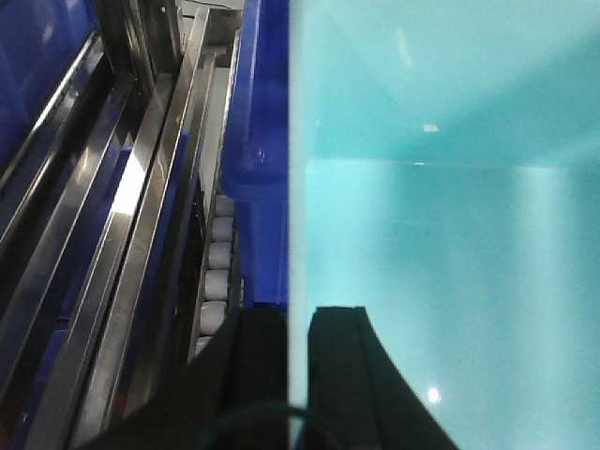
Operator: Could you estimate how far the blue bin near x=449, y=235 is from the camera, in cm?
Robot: It's roughly 21.9 cm from the lens.
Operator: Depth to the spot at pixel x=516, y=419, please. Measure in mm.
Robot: Roughly 200 mm.
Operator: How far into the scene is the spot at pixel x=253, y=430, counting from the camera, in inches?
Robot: About 3.0 in.
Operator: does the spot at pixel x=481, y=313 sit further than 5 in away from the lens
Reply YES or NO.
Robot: YES
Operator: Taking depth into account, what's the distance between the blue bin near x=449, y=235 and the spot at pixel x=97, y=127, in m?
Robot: About 0.562 m apart.
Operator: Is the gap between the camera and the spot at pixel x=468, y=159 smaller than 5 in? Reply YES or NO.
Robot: NO
